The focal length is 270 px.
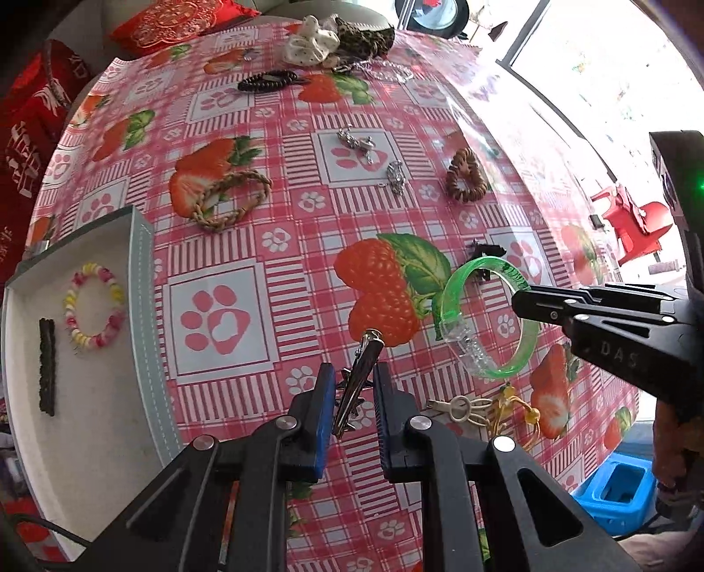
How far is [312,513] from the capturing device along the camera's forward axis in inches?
5.35

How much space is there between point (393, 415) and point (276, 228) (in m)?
0.147

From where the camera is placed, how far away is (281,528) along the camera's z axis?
0.143ft

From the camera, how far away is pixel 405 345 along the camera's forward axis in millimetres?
175

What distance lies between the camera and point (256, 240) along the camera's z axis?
175 millimetres

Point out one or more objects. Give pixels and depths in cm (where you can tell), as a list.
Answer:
- dark bar clip [47, 365]
- pastel bead bracelet [95, 306]
- round worktop [273, 207]: 18.5 cm
- silver hair clip [359, 379]: 12.6 cm

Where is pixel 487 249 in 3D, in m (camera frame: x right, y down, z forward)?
(0.096, -0.037, 0.179)

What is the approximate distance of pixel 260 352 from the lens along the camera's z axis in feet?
0.518

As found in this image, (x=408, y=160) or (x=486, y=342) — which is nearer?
(x=486, y=342)

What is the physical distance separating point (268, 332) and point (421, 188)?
0.549 ft

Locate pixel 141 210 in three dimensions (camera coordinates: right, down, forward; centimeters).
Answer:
(-17.9, -7.6, 16.6)

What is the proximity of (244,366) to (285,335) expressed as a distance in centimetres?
3.3

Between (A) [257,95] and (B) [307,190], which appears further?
(A) [257,95]

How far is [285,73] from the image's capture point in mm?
221

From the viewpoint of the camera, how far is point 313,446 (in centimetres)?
7.1

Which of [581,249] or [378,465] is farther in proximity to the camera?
[581,249]

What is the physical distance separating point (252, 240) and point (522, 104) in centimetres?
51.8

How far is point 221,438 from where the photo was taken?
13.9cm
